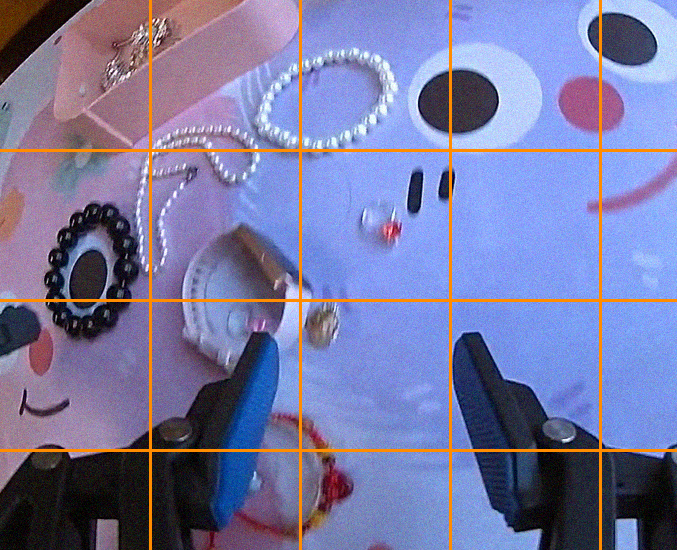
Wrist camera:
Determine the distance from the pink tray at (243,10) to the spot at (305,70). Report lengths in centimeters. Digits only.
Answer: 5.0
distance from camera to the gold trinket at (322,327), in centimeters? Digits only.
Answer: 19.3
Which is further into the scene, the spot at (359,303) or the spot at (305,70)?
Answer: spot at (305,70)
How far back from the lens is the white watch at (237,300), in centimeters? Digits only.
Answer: 21.6
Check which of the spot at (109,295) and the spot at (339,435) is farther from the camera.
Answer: spot at (109,295)
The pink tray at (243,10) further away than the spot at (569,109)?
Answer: Yes.
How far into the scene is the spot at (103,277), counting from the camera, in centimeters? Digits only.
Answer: 25.5
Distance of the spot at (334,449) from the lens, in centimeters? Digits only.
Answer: 18.4
